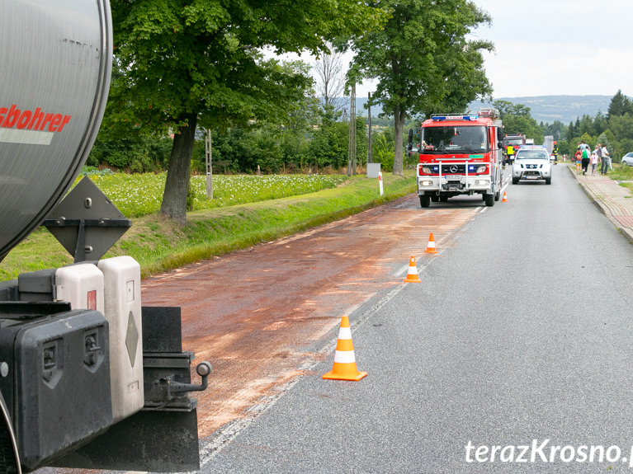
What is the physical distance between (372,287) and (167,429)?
25.3ft

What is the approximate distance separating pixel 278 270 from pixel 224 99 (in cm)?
462

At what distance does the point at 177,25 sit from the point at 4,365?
12.5 meters

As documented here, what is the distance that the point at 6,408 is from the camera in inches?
119

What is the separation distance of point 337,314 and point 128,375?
592 centimetres

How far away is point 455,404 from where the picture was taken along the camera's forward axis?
6.07m

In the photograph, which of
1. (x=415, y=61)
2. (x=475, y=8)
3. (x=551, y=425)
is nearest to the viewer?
(x=551, y=425)

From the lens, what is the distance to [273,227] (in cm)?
2044

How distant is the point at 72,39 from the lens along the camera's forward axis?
373 cm

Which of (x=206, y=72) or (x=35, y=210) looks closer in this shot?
(x=35, y=210)

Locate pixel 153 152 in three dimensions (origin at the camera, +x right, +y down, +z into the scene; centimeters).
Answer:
(-1228, -642, 5949)

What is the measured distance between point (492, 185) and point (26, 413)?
25031mm

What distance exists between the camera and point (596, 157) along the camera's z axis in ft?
172

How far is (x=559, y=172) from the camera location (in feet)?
197

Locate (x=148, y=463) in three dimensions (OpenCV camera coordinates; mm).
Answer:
(-877, 1182, 4101)

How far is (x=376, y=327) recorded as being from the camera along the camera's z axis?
8876 mm

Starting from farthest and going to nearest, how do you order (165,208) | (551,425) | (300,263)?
(165,208)
(300,263)
(551,425)

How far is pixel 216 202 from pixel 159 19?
12999mm

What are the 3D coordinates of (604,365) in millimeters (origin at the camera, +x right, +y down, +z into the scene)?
(2637, 1179, 7214)

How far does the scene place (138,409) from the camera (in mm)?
3851

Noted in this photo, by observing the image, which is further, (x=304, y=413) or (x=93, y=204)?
(x=304, y=413)

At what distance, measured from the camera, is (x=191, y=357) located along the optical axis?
405cm

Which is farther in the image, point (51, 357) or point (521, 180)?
point (521, 180)
